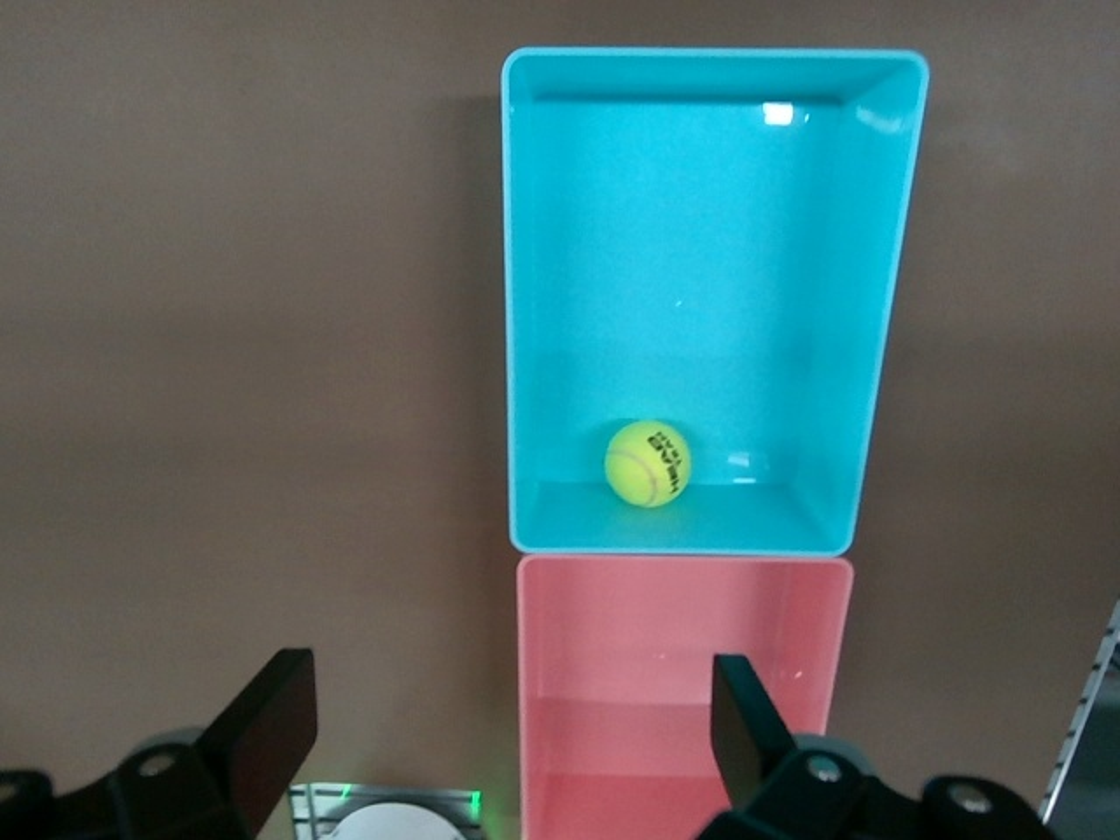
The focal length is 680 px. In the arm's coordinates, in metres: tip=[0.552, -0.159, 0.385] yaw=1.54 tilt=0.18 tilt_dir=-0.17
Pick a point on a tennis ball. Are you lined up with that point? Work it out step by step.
Tennis ball: at (650, 462)
Spot straight below the gripper: (558, 353)
Error right in the picture ≈ 0.069 m
Error up in the picture ≈ -0.072 m
Picture right, in the arm's axes = (cos(yaw), sin(yaw)) = (cos(1.54), sin(1.54)) = (0.031, 1.000)
Picture up, in the arm's axes = (-sin(yaw), cos(yaw)) = (-1.000, 0.031)
Move = error right · picture right + error up · picture up = 0.069 · (0.031, 1.000) + (-0.072) · (-1.000, 0.031) = (0.074, 0.067) m
Goal = tip + move = (0.552, -0.159) + (0.074, 0.067) = (0.626, -0.092) m
Length of the move = √(0.074² + 0.067²) = 0.100 m
Lined up (within 0.02 m)? 0.100 ≥ 0.02, so no
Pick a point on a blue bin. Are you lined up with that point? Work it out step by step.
Blue bin: at (709, 109)
Spot straight below the gripper: (558, 353)
Error right in the picture ≈ 0.110 m
Error up in the picture ≈ 0.176 m
Picture right, in the arm's axes = (cos(yaw), sin(yaw)) = (cos(1.54), sin(1.54)) = (0.031, 1.000)
Picture up, in the arm's axes = (-sin(yaw), cos(yaw)) = (-1.000, 0.031)
Move = error right · picture right + error up · picture up = 0.110 · (0.031, 1.000) + 0.176 · (-1.000, 0.031) = (-0.173, 0.115) m
Goal = tip + move = (0.552, -0.159) + (-0.173, 0.115) = (0.379, -0.044) m
Length of the move = √((-0.173)² + 0.115²) = 0.208 m
Lined up (within 0.02 m)? 0.208 ≥ 0.02, so no
